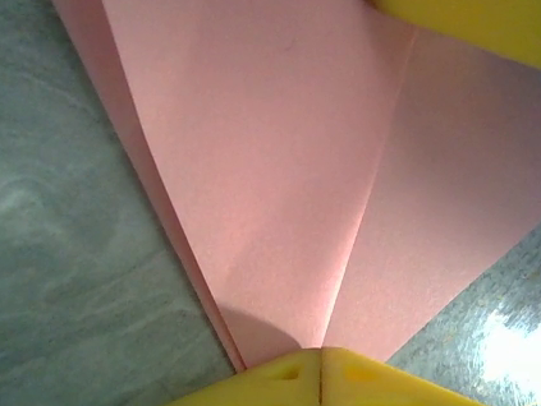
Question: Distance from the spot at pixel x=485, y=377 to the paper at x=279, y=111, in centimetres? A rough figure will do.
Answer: around 9 centimetres

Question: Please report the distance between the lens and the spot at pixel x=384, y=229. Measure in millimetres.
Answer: around 99 millimetres

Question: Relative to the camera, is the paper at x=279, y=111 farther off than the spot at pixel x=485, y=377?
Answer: no

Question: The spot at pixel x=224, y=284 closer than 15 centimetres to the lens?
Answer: yes

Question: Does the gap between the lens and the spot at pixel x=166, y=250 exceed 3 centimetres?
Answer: yes

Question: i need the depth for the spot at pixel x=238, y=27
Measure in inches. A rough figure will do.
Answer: around 3 inches

